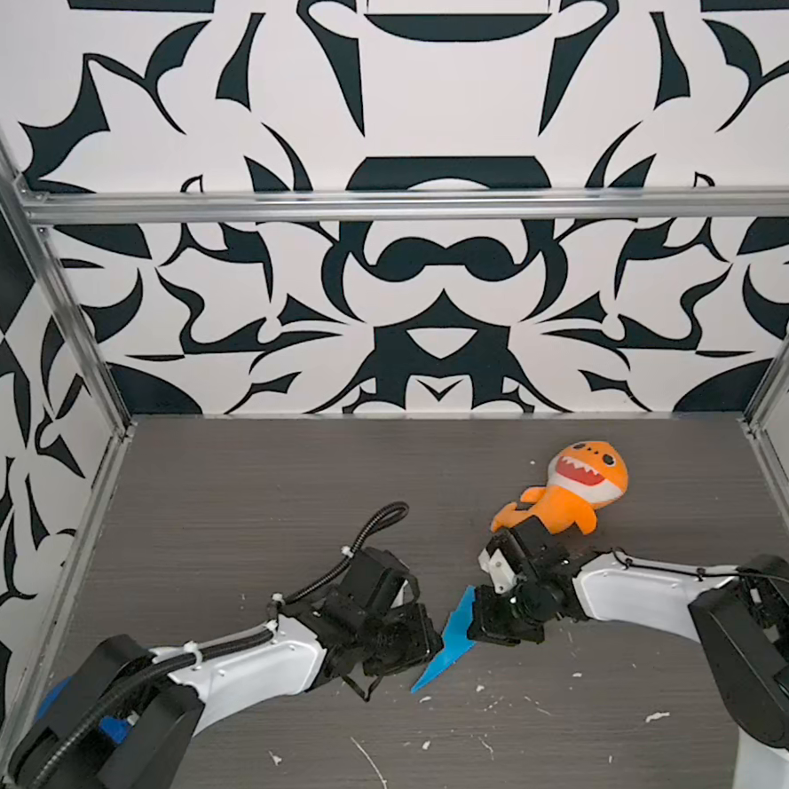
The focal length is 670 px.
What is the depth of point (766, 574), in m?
0.547
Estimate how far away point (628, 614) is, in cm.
66.5
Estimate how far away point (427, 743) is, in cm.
86.7
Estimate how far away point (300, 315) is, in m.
1.133
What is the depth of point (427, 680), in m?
0.905
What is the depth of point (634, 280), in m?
1.087
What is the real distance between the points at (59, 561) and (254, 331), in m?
0.497
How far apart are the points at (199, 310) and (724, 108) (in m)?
0.822
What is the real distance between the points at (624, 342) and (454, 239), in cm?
36.2
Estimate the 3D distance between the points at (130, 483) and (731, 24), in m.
1.111
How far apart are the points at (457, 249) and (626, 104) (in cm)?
29.4
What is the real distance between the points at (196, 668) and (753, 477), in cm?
105.5
